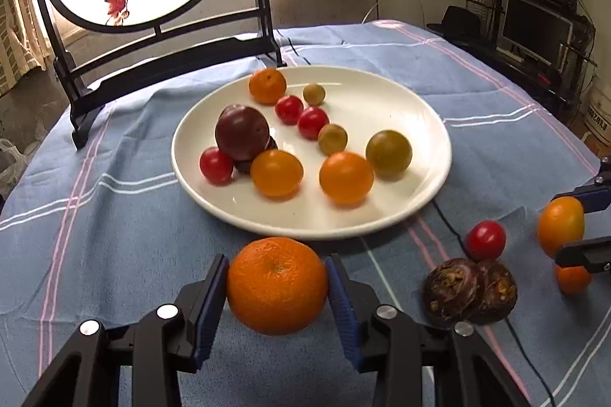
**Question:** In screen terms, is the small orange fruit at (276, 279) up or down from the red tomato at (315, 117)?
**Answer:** down

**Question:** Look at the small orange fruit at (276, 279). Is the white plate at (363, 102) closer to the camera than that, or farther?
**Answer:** farther

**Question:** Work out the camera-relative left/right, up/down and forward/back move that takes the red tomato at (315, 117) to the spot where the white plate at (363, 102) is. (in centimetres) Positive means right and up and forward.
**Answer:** [+6.7, +3.8, +5.2]

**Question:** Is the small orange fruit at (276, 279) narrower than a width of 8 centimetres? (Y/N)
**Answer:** Y

